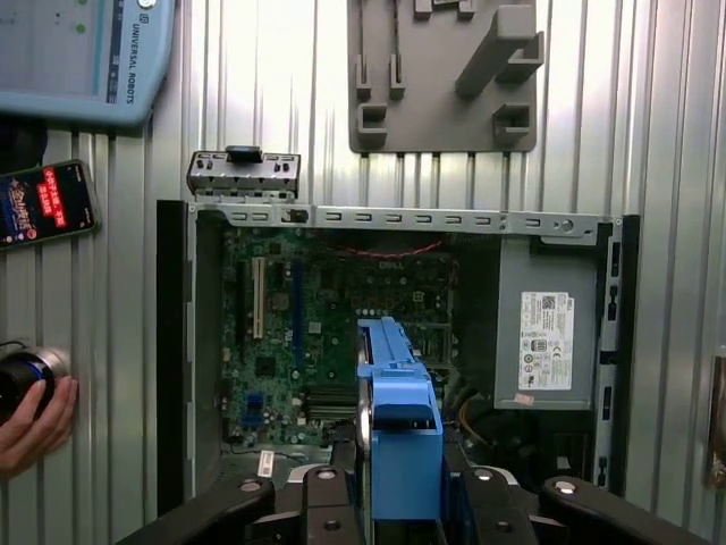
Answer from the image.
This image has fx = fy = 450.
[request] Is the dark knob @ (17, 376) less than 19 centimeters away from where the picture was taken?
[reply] No.
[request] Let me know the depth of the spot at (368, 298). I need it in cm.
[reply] 48.2 centimeters.
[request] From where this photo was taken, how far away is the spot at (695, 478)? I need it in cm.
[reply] 52.5 centimeters.
